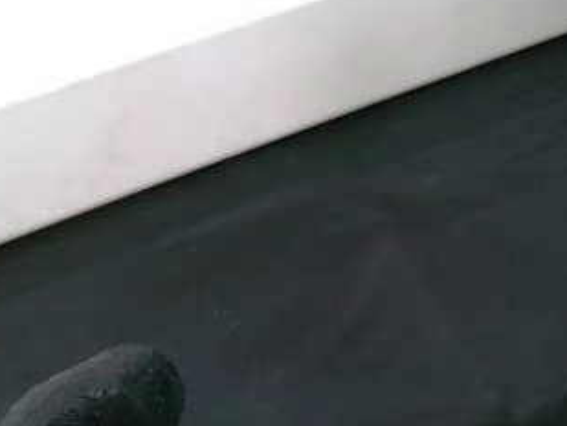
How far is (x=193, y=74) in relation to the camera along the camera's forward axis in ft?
0.578

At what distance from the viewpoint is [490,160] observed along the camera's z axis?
0.181 meters

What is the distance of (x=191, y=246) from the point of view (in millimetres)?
180

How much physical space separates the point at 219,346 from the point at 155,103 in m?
0.058

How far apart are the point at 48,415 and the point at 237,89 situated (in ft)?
0.388

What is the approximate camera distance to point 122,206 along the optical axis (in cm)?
19.3

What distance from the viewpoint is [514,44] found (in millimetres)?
199

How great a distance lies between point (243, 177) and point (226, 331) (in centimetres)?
4.6

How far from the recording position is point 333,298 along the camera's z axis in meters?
0.162

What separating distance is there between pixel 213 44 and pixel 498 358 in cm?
9.3

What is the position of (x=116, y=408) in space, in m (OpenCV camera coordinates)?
(-0.018, 0.021, 0.081)

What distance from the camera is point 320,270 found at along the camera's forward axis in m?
0.168

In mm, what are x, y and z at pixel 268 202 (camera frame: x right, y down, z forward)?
(-3, -2, 184)

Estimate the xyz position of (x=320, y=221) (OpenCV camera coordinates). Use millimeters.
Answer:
(9, 2, 178)

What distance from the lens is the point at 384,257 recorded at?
0.547 ft

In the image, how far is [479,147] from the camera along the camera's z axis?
0.607ft

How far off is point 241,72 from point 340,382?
0.077 m

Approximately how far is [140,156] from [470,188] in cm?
7.9
